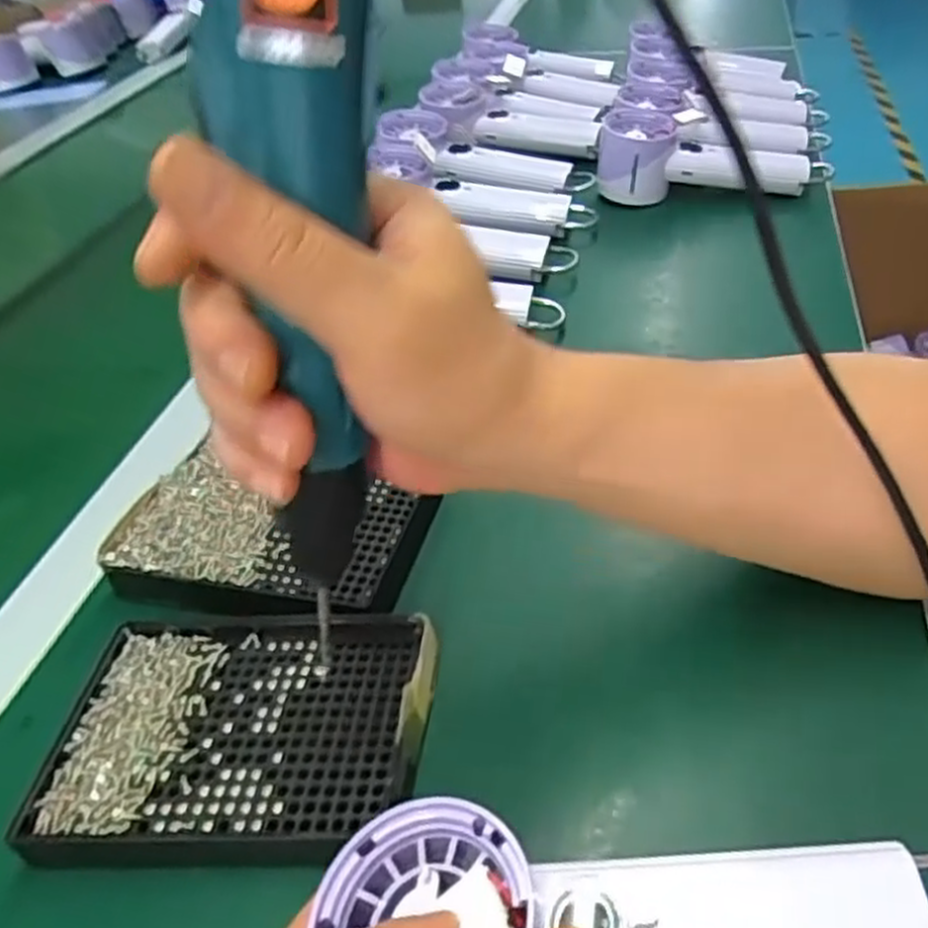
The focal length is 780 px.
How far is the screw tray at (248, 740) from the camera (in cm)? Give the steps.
Edges: (51, 748), (423, 745)
Actual size ≈ 14.8 cm
Apparent size = √((423 − 51)² + (748 − 745)²) = 372 px
Distance from the camera = focal length × actual size / apparent size = 780 × 14.8 / 372 = 31.0 cm
